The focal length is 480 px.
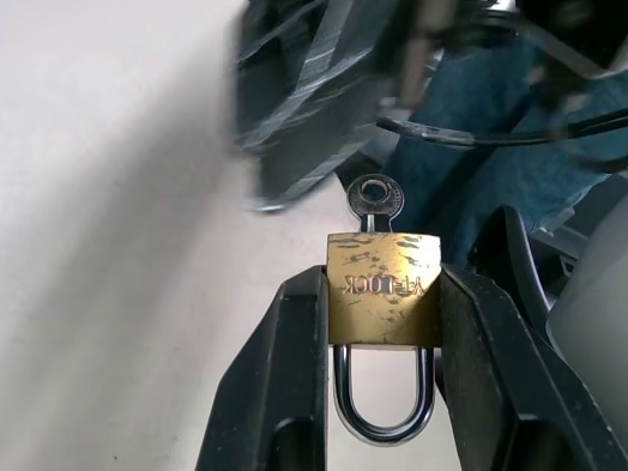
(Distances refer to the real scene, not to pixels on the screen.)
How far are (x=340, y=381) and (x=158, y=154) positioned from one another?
22.2cm

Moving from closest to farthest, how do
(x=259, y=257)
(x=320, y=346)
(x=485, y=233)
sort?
(x=320, y=346), (x=259, y=257), (x=485, y=233)

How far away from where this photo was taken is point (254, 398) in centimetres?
6.2

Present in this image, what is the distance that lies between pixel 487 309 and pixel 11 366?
175 millimetres

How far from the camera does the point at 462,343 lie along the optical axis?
7.7cm

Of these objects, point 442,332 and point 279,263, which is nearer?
point 442,332

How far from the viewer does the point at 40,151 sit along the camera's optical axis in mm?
244

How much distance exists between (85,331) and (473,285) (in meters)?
0.169

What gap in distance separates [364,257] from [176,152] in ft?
0.729

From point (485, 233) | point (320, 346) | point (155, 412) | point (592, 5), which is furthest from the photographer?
point (485, 233)

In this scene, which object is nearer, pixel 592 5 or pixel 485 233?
pixel 592 5

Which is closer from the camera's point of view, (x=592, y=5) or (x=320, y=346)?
(x=320, y=346)

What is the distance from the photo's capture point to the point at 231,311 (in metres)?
0.233

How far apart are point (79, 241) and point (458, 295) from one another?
0.193 m

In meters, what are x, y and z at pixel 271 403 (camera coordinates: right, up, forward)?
(-0.005, -0.022, 0.061)

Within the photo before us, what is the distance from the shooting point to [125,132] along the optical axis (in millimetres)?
279

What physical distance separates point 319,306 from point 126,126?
24.1 cm

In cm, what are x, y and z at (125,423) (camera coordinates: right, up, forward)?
(-7.2, -7.2, 18.0)

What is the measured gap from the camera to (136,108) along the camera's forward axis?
0.296 m

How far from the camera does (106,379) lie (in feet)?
0.615

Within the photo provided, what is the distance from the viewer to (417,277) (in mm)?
91

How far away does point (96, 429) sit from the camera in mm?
175

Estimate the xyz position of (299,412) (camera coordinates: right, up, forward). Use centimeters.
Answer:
(-0.2, -2.3, 6.0)
